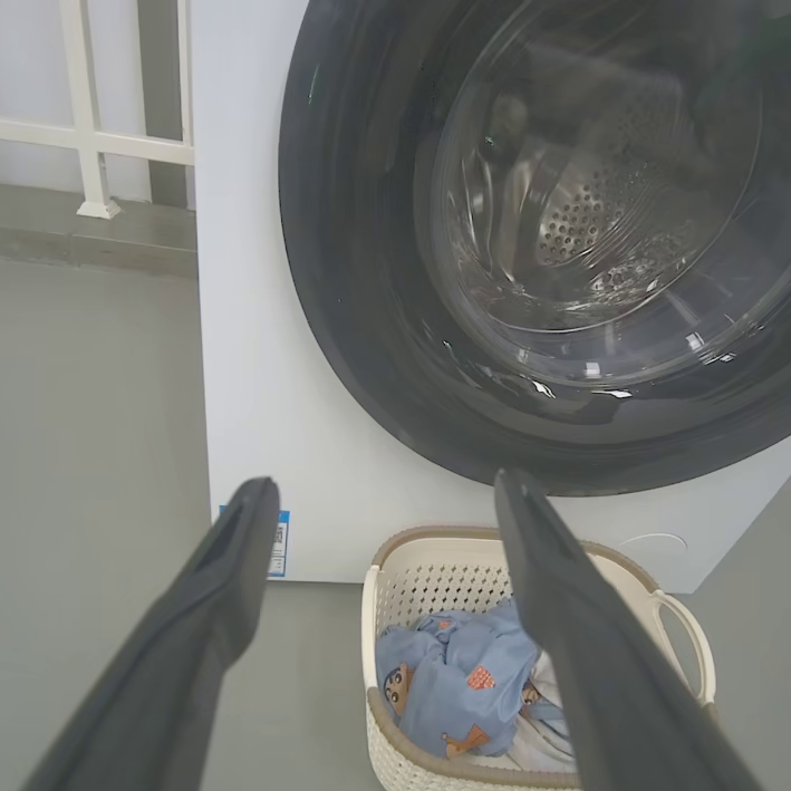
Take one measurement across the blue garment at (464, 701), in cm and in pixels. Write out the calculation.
Physical size ≈ 12.7 cm
Opposite edges: (448, 612), (473, 750)
Size in pixels = √((473 − 448)² + (750 − 612)²) = 140 px
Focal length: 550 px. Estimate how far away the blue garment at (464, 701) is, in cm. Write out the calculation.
Distance from the camera = focal length × physical size / size in pixels = 550 × 12.7 / 140 = 49.9 cm
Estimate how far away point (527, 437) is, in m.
0.45
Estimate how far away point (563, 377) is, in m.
0.47
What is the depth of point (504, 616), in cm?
48.1
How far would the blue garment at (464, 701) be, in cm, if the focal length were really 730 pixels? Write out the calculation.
Distance from the camera = focal length × physical size / size in pixels = 730 × 12.7 / 140 = 66.2 cm
